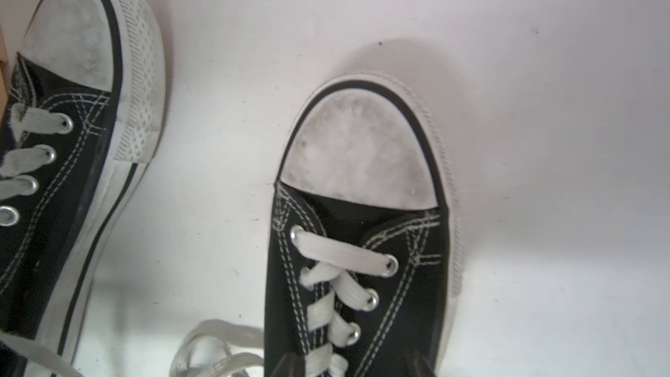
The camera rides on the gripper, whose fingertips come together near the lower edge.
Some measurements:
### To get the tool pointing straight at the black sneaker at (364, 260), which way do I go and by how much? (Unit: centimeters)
Right: 0.6 centimetres, up: 1.5 centimetres.

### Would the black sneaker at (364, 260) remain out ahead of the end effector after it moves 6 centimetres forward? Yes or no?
No.

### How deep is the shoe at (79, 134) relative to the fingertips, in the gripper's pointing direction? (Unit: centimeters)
Approx. 8.9 centimetres.

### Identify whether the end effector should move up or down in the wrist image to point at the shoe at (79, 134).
Up.

